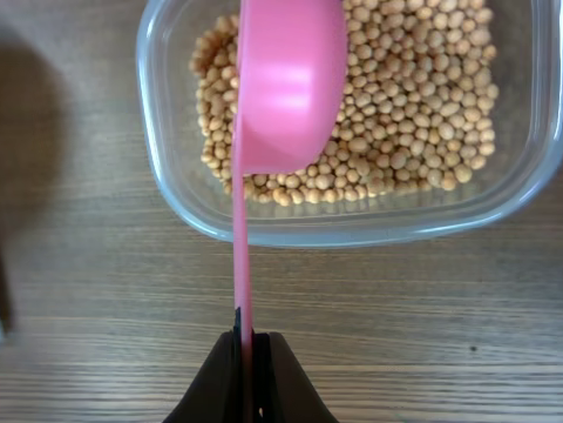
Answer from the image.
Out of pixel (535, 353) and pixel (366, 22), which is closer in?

Pixel (366, 22)

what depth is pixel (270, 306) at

Roughly 24.1cm

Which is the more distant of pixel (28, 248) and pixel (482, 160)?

Pixel (28, 248)

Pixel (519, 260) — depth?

Roughly 22.5cm

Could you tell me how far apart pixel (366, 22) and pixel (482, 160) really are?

Roughly 8.0cm

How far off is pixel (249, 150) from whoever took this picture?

Roughly 11.2cm

